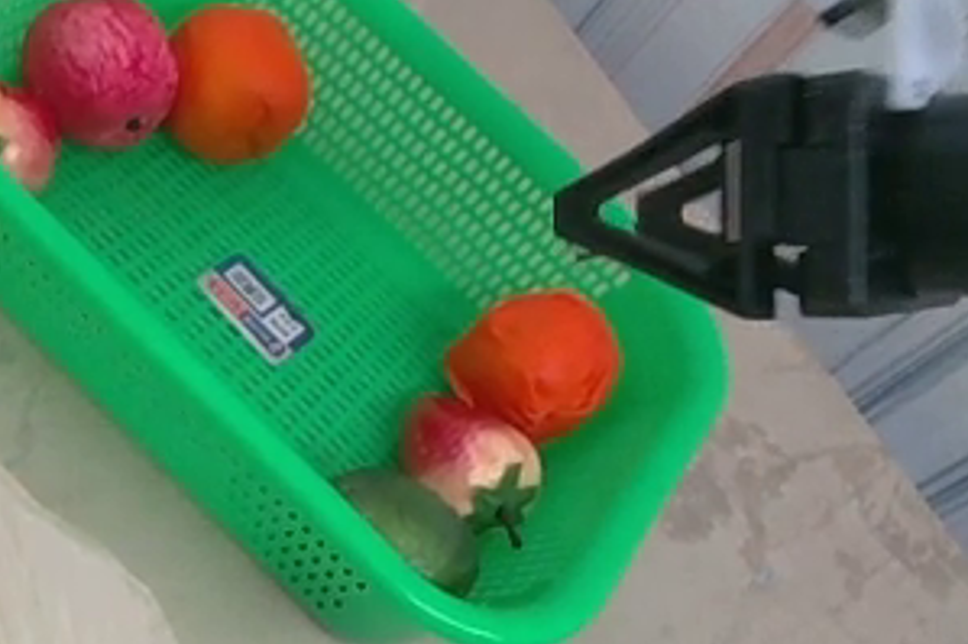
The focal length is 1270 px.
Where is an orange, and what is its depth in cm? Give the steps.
Position in the image: (241, 82)
Edges: (235, 164), (247, 6)
Apparent size = sqrt((247 - 235)**2 + (164 - 6)**2) = 158 px
Actual size ~ 7.5 cm
Depth = focal length * actual size / apparent size = 1270 * 7.5 / 158 = 60.3 cm
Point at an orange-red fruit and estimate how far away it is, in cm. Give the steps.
Position in the image: (535, 360)
Edges: (488, 312), (591, 415)
Apparent size = sqrt((591 - 488)**2 + (415 - 312)**2) = 146 px
Actual size ~ 6.7 cm
Depth = focal length * actual size / apparent size = 1270 * 6.7 / 146 = 58.3 cm
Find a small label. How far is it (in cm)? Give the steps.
Position in the image: (257, 305)
Edges: (217, 266), (297, 355)
Apparent size = sqrt((297 - 217)**2 + (355 - 266)**2) = 120 px
Actual size ~ 5.7 cm
Depth = focal length * actual size / apparent size = 1270 * 5.7 / 120 = 60.3 cm
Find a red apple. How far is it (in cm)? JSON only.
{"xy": [471, 451], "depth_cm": 53.8}
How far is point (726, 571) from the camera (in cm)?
64.9
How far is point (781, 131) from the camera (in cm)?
33.8
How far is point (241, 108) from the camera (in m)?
0.59
